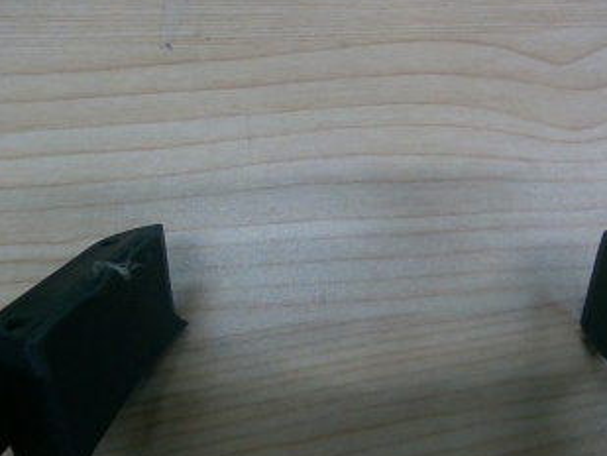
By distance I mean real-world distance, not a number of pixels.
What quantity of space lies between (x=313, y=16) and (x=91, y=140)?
0.258 ft

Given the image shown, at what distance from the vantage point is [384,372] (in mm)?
92

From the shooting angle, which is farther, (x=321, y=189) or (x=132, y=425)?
(x=321, y=189)

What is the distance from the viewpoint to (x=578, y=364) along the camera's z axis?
8.9 centimetres

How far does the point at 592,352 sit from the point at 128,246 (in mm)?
99

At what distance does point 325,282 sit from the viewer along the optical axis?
10.2 cm

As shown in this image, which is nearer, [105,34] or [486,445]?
[486,445]

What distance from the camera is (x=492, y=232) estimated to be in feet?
0.340

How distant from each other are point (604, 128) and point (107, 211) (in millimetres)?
138

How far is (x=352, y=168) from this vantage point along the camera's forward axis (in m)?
0.114

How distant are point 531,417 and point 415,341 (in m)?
0.028

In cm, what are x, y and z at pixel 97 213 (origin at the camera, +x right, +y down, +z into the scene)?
(-5.3, -0.4, 11.4)

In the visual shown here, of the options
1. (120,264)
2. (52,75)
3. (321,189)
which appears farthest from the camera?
(52,75)

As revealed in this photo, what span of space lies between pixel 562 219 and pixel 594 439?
2.00 inches

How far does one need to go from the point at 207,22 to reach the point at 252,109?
40 millimetres

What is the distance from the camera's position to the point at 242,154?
0.389 ft

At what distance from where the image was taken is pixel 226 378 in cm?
9.4

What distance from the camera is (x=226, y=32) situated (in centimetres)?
13.9

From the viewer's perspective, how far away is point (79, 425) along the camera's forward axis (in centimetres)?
6.4

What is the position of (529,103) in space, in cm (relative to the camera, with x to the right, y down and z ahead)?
(6.6, -3.7, 12.0)

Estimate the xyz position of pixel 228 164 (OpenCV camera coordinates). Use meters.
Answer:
(-0.020, -0.017, 0.118)

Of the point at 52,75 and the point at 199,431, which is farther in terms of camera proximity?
the point at 52,75

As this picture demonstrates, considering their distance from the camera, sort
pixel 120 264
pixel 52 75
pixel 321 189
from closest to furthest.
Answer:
pixel 120 264
pixel 321 189
pixel 52 75
